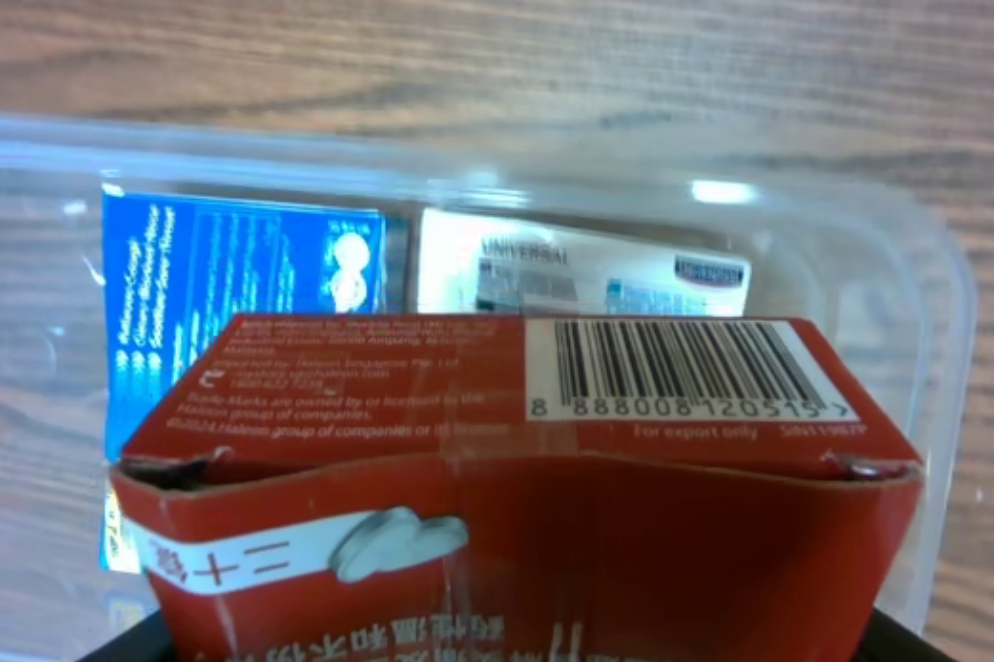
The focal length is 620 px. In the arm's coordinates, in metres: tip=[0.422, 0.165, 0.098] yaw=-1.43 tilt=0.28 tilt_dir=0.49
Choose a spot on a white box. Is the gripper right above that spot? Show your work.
White box: pixel (575, 277)
Going straight down, the gripper lands at: (546, 395)
Error right in the image: about 0.009 m
Error up in the image: about 0.040 m
Image right, in the arm's axes = (cos(yaw), sin(yaw)) = (cos(-1.43), sin(-1.43)) = (0.140, -0.990)
Image up, in the arm's axes = (-sin(yaw), cos(yaw)) = (0.990, 0.140)
Move = error right * image right + error up * image up = 0.009 * (0.140, -0.990) + 0.040 * (0.990, 0.140) = (0.041, -0.003) m
Target = tip + move = (0.422, 0.165) + (0.041, -0.003) = (0.463, 0.162) m
Length of the move = sqrt(0.041^2 + (-0.003)^2) = 0.041 m
Lined up (within 0.02 m)? 0.041 >= 0.02, so no
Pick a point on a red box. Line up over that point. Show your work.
Red box: pixel (519, 475)
Going straight down, the gripper lands at: (546, 395)
Error right in the image: about 0.004 m
Error up in the image: about 0.029 m, after correcting for the viewing angle (in raw pixels, the point is below the landing spot)
Image right, in the arm's axes = (cos(yaw), sin(yaw)) = (cos(-1.43), sin(-1.43)) = (0.140, -0.990)
Image up, in the arm's axes = (-sin(yaw), cos(yaw)) = (0.990, 0.140)
Move = error right * image right + error up * image up = 0.004 * (0.140, -0.990) + 0.029 * (0.990, 0.140) = (0.029, 0.000) m
Target = tip + move = (0.422, 0.165) + (0.029, 0.000) = (0.451, 0.165) m
Length of the move = sqrt(0.029^2 + 0.000^2) = 0.029 m
Lined up already (within 0.02 m)? 0.029 >= 0.02, so no
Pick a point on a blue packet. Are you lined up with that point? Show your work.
Blue packet: pixel (235, 268)
Going straight down, the gripper lands at: (546, 395)
Error right in the image: about -0.084 m
Error up in the image: about 0.041 m
Image right, in the arm's axes = (cos(yaw), sin(yaw)) = (cos(-1.43), sin(-1.43)) = (0.140, -0.990)
Image up, in the arm's axes = (-sin(yaw), cos(yaw)) = (0.990, 0.140)
Move = error right * image right + error up * image up = -0.084 * (0.140, -0.990) + 0.041 * (0.990, 0.140) = (0.029, 0.089) m
Target = tip + move = (0.422, 0.165) + (0.029, 0.089) = (0.451, 0.254) m
Length of the move = sqrt(0.029^2 + 0.089^2) = 0.094 m
Lined up (within 0.02 m)? 0.094 >= 0.02, so no
